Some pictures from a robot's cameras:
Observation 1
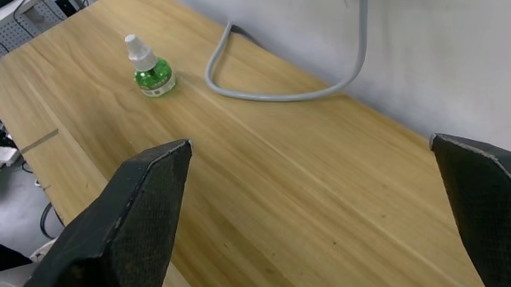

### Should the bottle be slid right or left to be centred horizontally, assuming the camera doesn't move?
Right

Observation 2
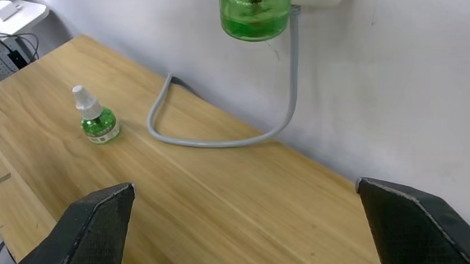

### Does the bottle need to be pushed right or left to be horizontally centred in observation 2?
Right

